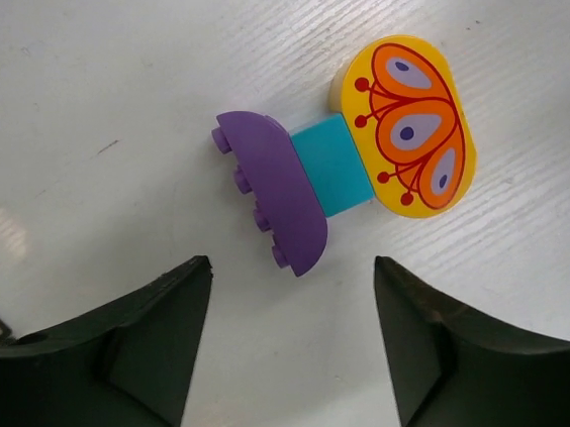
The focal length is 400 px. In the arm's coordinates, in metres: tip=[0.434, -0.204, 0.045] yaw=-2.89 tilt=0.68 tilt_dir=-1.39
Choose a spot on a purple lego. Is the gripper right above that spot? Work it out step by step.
Purple lego: at (269, 171)
Spot straight below the gripper: (289, 264)
Gap right in the picture ≈ -0.006 m
Gap up in the picture ≈ 0.036 m
Picture right, in the arm's axes = (cos(yaw), sin(yaw)) = (cos(-2.89), sin(-2.89)) = (-0.969, -0.249)
Picture up, in the arm's axes = (-sin(yaw), cos(yaw)) = (0.249, -0.969)
Move = gap right * picture right + gap up * picture up = -0.006 * (-0.969, -0.249) + 0.036 * (0.249, -0.969) = (0.015, -0.033) m
Goal = tip + move = (0.434, -0.204) + (0.015, -0.033) = (0.449, -0.237) m
Distance to move = sqrt(0.015^2 + (-0.033)^2) = 0.036 m
Lined up (within 0.02 m)? 0.036 >= 0.02, so no
